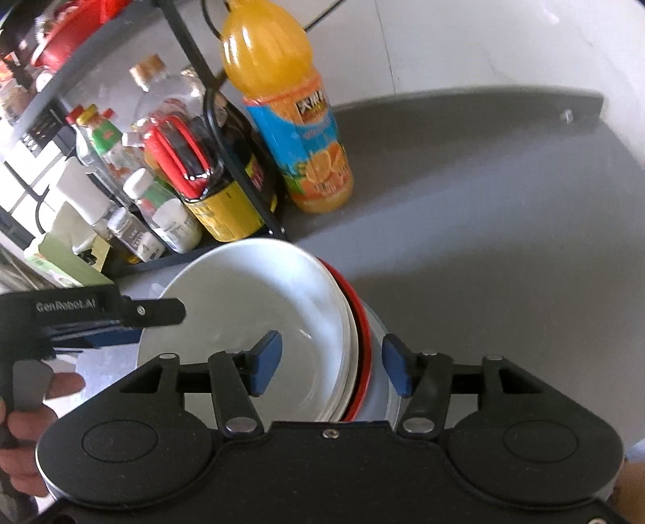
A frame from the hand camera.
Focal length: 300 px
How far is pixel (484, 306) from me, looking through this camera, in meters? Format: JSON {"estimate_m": 0.260}
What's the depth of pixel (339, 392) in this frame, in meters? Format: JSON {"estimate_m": 0.129}
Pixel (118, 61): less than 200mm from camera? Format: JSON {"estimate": false}
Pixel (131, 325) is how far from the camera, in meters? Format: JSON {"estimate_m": 0.134}
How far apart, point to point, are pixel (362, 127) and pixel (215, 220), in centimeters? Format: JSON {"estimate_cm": 27.2}
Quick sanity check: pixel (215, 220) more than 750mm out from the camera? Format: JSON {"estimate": false}
